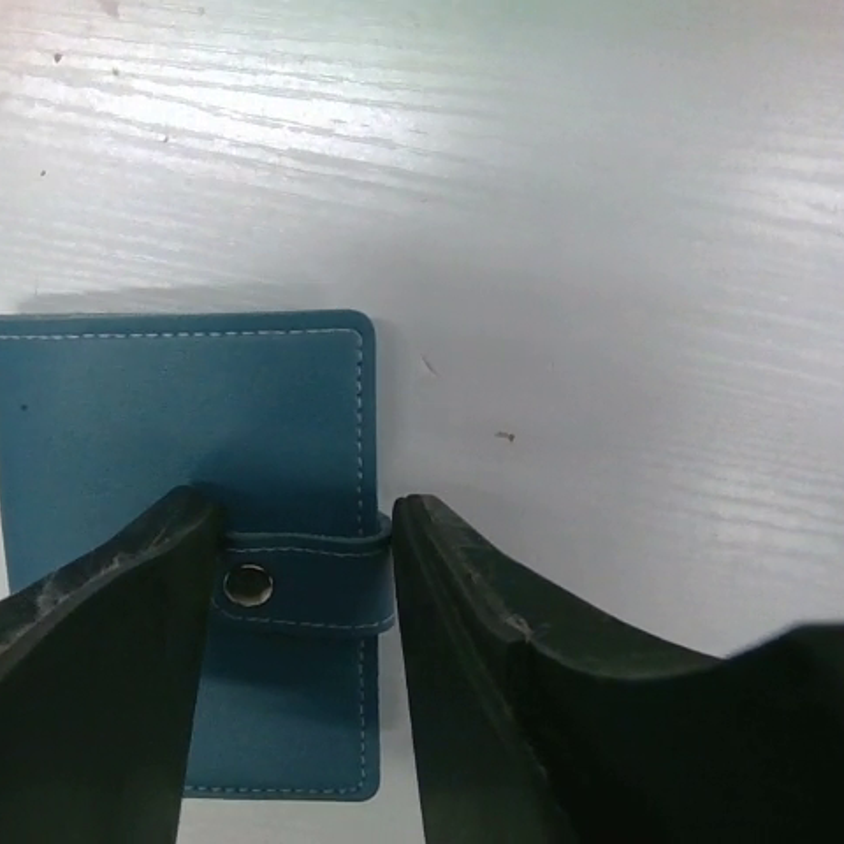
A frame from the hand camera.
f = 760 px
Is the target, the teal-blue card holder seen at column 174, row 422, left or right of where the fingers are?
[a] right
[b] left
[b] left
How far does the teal-blue card holder seen at column 174, row 422 lie from the point of view of this shot?
[a] 2.7 in
[b] 6.0 in
[b] 6.0 in
